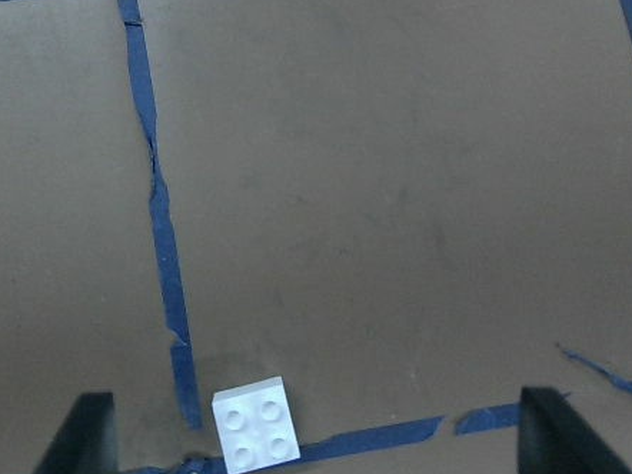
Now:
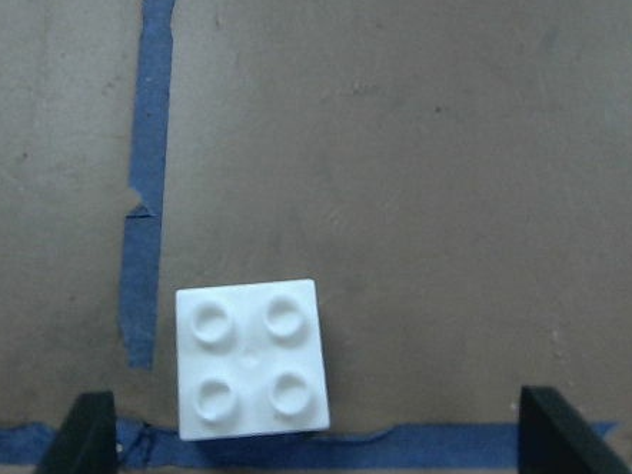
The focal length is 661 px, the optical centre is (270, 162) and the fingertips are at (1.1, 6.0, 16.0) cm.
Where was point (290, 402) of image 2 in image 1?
[279, 450]
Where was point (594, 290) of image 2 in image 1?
[433, 347]
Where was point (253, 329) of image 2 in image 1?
[255, 417]
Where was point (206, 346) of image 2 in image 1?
[233, 430]
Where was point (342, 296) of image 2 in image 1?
[298, 373]
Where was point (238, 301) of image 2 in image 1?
[245, 404]
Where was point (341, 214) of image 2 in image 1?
[292, 326]
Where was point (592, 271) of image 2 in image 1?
[432, 337]
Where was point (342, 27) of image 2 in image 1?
[278, 204]
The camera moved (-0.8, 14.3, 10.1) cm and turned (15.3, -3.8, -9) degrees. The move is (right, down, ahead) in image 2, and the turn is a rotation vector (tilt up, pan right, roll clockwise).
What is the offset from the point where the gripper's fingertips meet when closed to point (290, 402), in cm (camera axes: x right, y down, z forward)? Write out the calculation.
Match in image 1: (279, 450)
Lens distortion: small
With the camera's turn undone = (279, 450) rotated by (-15.3, 3.8, 9) degrees = (260, 695)
Shift in y = 695 - 402 = 293 px
Pixels from centre = 695 - 162 = 533 px
Depth = (focal length × move down - pixels from centre × move ahead) / shift = (661 × 14.3 - 533 × 10.1) / 293 = (9452.3 - 5383.3) / 293 = 4069 / 293 = 13.9 cm
Right of the camera = (x - centre x) × depth / focal length = (290 - 270) × 13.9 / 661 = 0.4 cm
Down from the camera = (y - centre y) × depth / focal length = (402 - 162) × 13.9 / 661 = 5.0 cm
From the fingertips = (right, down, depth) - fingertips = (0.4, 5.0, 13.9) - (1.1, 6.0, 16.0) = (-0.7, -1.0, -2.1) cm
If I closed now, would that point be between the fingertips? maybe
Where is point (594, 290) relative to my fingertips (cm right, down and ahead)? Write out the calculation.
Match in image 1: (433, 347)
Lens distortion: small
With the camera's turn undone = (433, 347) rotated by (-15.3, 3.8, 9) degrees = (454, 596)
Shift in y = 596 - 290 = 306 px
Pixels from centre = 596 - 162 = 434 px
Depth = (focal length × move down - pixels from centre × move ahead) / shift = (661 × 14.3 - 434 × 10.1) / 306 = (9452.3 - 4383.4) / 306 = 5068.9 / 306 = 16.6 cm
Right of the camera = (x - centre x) × depth / focal length = (594 - 270) × 16.6 / 661 = 8.1 cm
Down from the camera = (y - centre y) × depth / focal length = (290 - 162) × 16.6 / 661 = 3.2 cm
From the fingertips = (right, down, depth) - fingertips = (8.1, 3.2, 16.6) - (1.1, 6.0, 16.0) = (7.0, -2.8, 0.6) cm
If I closed now, would that point be between the fingertips? no
